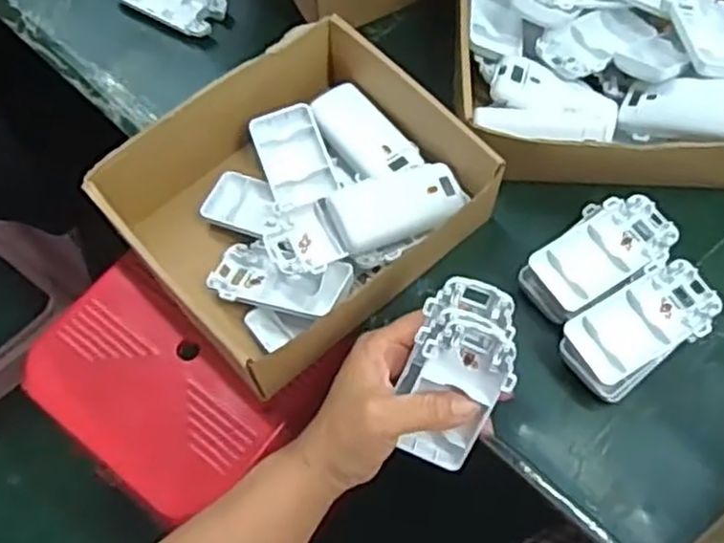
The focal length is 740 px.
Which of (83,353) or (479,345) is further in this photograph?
(83,353)

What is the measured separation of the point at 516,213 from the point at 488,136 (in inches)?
2.74

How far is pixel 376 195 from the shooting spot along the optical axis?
50.8cm

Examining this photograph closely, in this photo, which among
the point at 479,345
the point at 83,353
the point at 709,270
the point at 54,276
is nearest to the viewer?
the point at 479,345

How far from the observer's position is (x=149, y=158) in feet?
1.631

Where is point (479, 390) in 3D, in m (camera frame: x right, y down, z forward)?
(0.066, 0.067, 0.417)

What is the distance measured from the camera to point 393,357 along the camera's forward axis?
1.437 feet

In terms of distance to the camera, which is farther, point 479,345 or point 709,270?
point 709,270

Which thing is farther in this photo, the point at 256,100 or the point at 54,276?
the point at 54,276

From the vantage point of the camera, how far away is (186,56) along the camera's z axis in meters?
0.610

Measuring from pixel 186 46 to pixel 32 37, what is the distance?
0.421ft

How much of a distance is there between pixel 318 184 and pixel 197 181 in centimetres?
8.9

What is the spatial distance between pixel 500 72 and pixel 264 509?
332 mm

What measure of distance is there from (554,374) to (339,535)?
1.464 ft

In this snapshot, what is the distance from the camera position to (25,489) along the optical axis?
1.140 m

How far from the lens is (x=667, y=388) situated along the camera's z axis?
47.3 centimetres

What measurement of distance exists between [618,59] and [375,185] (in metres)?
0.195

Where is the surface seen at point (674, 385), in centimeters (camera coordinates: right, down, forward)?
(20.2, 7.4, 47.5)

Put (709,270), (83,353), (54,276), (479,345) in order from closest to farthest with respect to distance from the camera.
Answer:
1. (479,345)
2. (709,270)
3. (83,353)
4. (54,276)

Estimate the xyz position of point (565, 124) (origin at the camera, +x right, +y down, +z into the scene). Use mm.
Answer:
(141, -101, 509)

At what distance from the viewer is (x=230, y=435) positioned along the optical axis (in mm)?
754

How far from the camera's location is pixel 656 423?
18.30 inches

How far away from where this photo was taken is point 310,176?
524 mm
